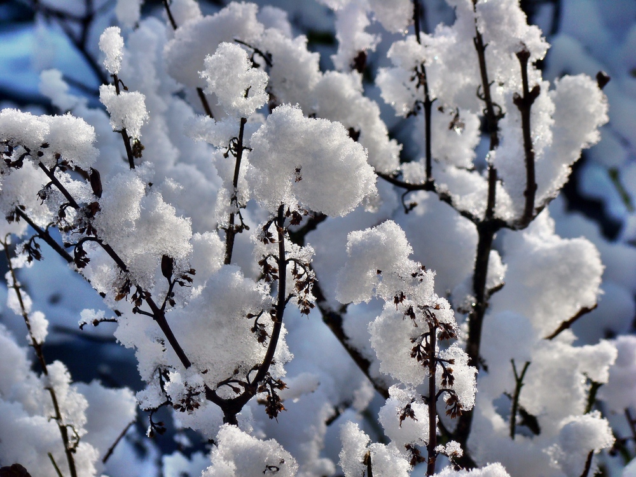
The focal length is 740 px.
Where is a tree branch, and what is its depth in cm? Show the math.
Pixel: (570, 322)
Endpoints: (544, 339), (598, 303)
Size in pixels = √((598 - 544)² + (339 - 303)²) = 65 px
True size ≈ 4.4 cm
Depth = focal length × true size / size in pixels = 740 × 4.4 / 65 = 50.1 cm
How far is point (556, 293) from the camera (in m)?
0.509
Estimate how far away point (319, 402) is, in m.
0.512
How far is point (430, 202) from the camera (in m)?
0.542
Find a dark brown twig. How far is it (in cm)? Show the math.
Pixel: (528, 138)
Endpoints: (524, 48), (529, 222)
Size in pixels = √((529 - 524)² + (222 - 48)²) = 174 px
True size ≈ 9.7 cm
Depth = focal length × true size / size in pixels = 740 × 9.7 / 174 = 41.3 cm
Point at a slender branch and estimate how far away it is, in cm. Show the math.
Pixel: (483, 245)
Endpoints: (470, 464), (473, 0)
Size in pixels = √((473 - 470)² + (464 - 0)²) = 464 px
True size ≈ 28.9 cm
Depth = focal length × true size / size in pixels = 740 × 28.9 / 464 = 46.1 cm
